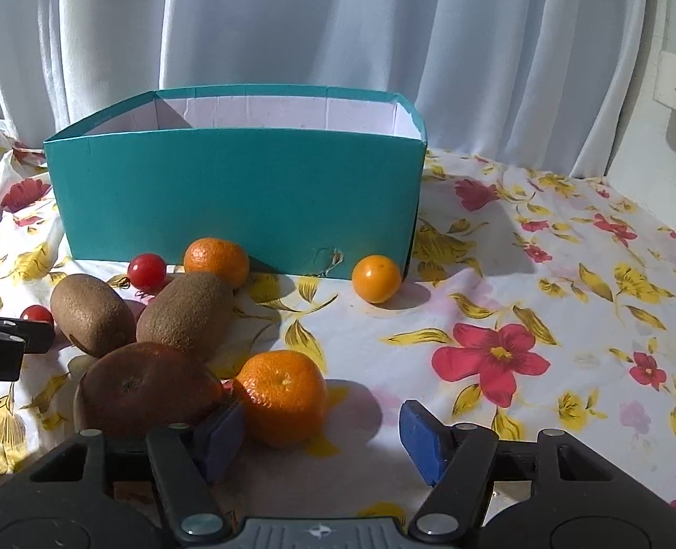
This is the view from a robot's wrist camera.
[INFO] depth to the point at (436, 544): 1.9 inches
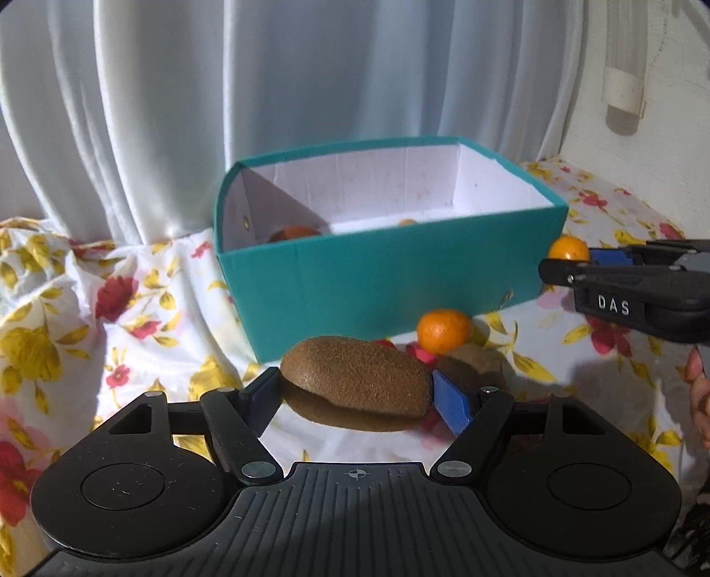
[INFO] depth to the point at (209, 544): 1.5 inches
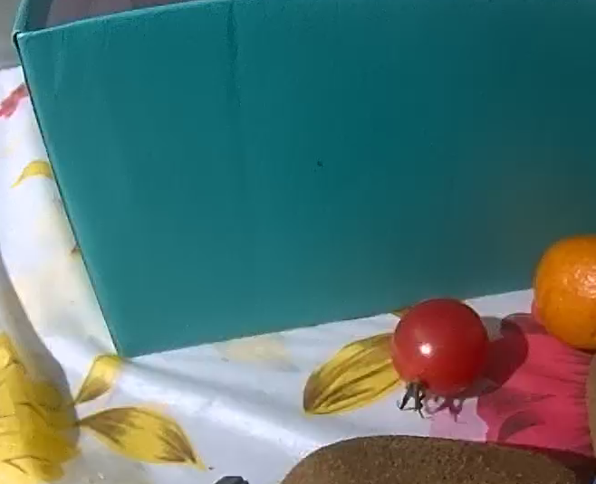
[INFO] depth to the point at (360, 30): 5.9 inches
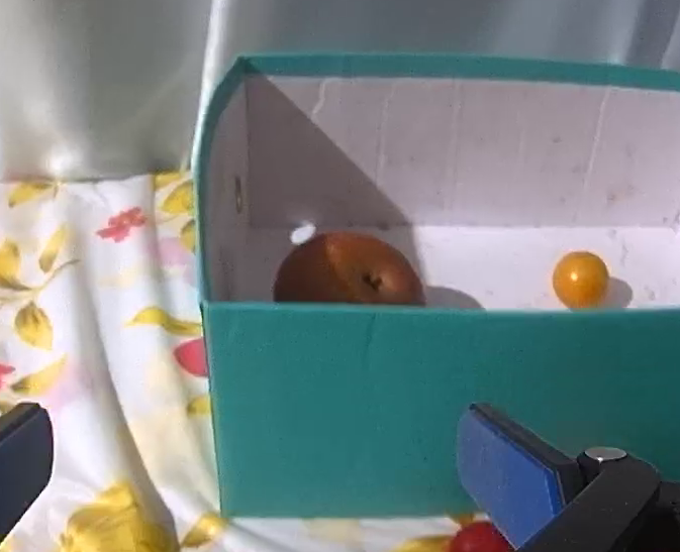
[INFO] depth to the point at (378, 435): 10.0 inches
